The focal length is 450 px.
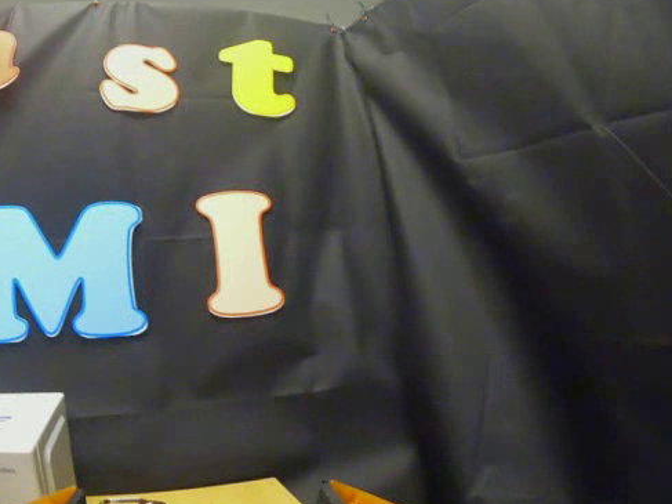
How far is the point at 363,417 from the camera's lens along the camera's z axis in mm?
912

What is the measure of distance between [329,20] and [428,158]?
2.396ft

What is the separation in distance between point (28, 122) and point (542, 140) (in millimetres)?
1006

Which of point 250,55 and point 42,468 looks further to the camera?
point 250,55

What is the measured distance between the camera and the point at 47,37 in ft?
2.62

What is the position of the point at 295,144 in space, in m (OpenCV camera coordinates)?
(-0.084, -0.296, 1.045)

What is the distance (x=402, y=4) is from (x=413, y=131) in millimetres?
413

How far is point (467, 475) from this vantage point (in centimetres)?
73.1

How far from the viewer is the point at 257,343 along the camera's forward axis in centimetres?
88.4

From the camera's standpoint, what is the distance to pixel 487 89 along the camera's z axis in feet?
2.61

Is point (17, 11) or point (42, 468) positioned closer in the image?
point (42, 468)

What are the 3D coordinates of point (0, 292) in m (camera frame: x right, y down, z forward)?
(-0.617, 0.069, 0.645)

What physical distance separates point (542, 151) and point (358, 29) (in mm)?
726

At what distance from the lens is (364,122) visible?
1.09 meters

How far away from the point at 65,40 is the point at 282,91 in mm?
564

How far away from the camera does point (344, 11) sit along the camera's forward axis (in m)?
1.30

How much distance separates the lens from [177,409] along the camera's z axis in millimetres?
771

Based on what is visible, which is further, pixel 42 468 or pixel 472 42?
pixel 472 42

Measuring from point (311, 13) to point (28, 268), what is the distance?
3.955 feet

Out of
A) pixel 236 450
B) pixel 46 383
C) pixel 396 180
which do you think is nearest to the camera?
pixel 46 383

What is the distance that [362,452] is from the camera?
34.91 inches

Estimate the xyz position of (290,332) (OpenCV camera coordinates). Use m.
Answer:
(-0.094, 0.193, 0.925)

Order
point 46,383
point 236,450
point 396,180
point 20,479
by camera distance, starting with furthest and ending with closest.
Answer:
point 396,180 → point 236,450 → point 46,383 → point 20,479
